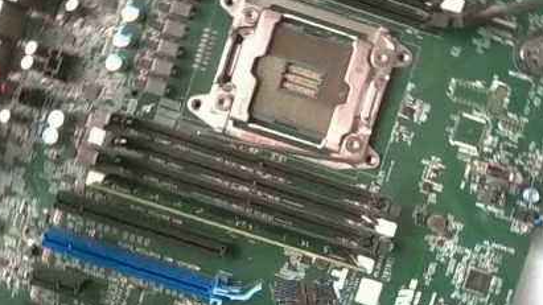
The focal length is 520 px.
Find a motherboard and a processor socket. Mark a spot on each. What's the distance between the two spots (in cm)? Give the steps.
Motherboard: pixel (246, 103), depth ≈ 26.4 cm
Processor socket: pixel (303, 74), depth ≈ 26.9 cm
Offset across the image ≈ 3.3 cm
Depth offset = 26.9 − 26.4 = 0.5 cm
Straight-line distance = √(offset across the image² + depth offset²) = √(3.3² + 0.5²) = 3.3 cm
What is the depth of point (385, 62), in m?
0.264
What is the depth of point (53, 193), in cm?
26.9
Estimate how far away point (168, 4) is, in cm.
26.7
